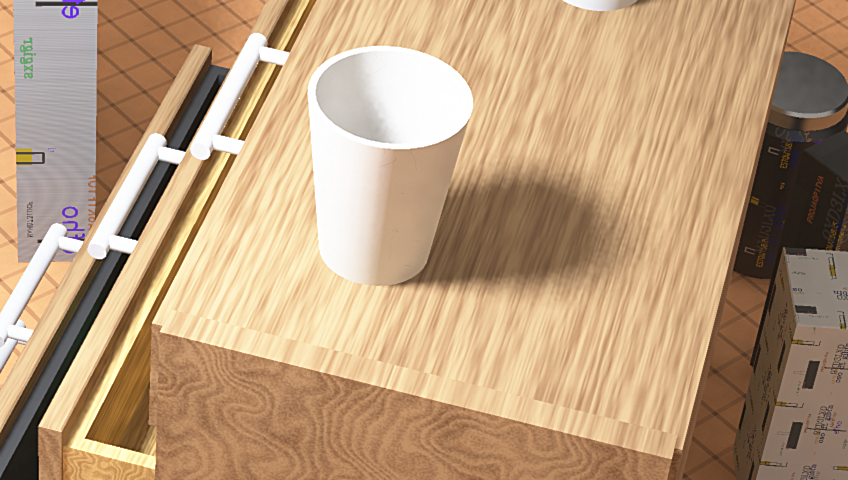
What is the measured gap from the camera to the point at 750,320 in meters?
1.727

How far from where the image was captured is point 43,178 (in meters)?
1.654

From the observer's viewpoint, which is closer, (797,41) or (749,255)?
(749,255)

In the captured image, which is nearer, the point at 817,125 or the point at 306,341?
the point at 306,341

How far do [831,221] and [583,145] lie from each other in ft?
1.172

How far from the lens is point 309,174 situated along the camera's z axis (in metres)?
1.226

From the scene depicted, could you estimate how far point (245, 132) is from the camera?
1444 mm

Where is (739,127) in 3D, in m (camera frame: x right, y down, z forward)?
(0.162, -0.058, 1.287)

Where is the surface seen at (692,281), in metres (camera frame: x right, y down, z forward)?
(0.128, 0.020, 1.193)

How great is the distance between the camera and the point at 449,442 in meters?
1.130

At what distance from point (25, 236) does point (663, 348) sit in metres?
0.653

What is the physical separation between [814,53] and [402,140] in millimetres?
857

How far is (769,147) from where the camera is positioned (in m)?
1.680

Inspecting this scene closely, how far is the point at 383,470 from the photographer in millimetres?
1152

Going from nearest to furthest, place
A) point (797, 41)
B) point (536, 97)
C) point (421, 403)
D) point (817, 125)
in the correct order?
point (421, 403) < point (536, 97) < point (817, 125) < point (797, 41)

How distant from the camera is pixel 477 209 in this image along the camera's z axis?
121.8 centimetres

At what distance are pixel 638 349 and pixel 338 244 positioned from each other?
0.147 meters

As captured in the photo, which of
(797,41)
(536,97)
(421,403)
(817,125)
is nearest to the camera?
(421,403)

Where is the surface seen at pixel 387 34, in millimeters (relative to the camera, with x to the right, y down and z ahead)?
(-19, -108, 1319)

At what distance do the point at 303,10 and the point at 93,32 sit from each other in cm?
14.6

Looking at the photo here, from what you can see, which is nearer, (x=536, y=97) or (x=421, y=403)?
(x=421, y=403)

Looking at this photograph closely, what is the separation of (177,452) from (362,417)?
3.99 inches

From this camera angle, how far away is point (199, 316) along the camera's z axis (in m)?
1.143
